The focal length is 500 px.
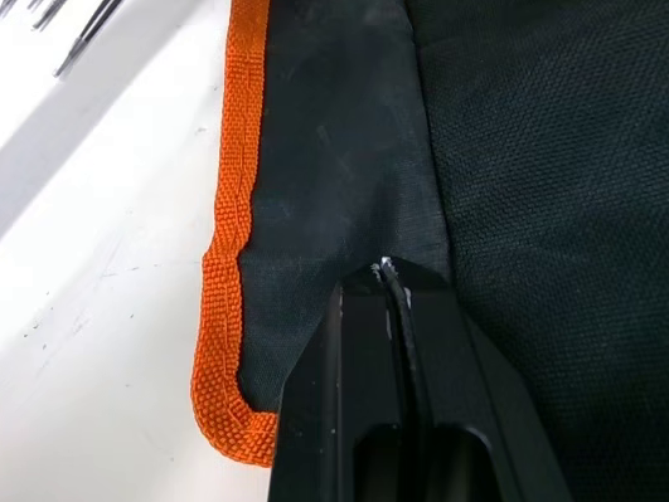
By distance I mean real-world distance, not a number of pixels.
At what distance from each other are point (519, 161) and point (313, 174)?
0.154 feet

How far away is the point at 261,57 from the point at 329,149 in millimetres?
39

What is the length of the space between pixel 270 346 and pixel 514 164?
61 mm

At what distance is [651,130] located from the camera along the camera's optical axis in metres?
0.086

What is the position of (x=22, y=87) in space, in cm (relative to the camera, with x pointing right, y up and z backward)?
(-16.2, 8.5, -25.3)

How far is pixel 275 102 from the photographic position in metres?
0.131

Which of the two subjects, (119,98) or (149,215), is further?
(119,98)

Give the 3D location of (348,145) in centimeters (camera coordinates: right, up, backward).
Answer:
(0.3, 2.5, -11.7)

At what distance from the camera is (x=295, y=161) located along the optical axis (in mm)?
122

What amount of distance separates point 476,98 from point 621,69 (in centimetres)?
2.8

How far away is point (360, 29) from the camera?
0.129 metres

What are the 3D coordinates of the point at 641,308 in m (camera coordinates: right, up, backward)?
(0.048, -0.009, -0.077)

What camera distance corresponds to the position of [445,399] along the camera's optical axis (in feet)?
0.200

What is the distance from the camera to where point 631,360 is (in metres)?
0.075

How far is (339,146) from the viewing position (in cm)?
11.8

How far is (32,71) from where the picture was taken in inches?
10.10

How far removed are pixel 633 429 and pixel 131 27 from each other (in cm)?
24.1

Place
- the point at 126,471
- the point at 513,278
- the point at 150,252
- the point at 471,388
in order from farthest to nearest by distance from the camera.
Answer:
the point at 150,252
the point at 126,471
the point at 513,278
the point at 471,388

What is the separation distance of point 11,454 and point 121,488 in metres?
0.046

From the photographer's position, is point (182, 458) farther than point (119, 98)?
No

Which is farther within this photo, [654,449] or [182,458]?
[182,458]

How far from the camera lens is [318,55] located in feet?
0.433

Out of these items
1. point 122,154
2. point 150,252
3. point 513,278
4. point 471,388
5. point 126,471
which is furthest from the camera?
point 122,154
